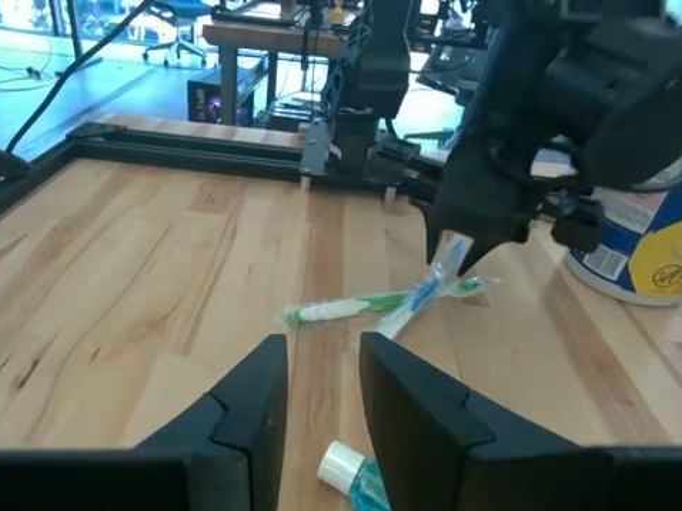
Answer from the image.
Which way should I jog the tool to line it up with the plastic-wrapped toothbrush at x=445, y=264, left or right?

Right, no doubt.

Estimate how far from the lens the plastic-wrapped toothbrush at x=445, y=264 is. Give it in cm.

It's 41.7 cm away.

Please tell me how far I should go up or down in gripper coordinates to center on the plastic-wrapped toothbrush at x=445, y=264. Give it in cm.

You'd move 9.0 cm down.

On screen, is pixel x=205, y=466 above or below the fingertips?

Pixel x=205, y=466 appears below the fingertips in the shot.

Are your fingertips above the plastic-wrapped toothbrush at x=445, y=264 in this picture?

No.

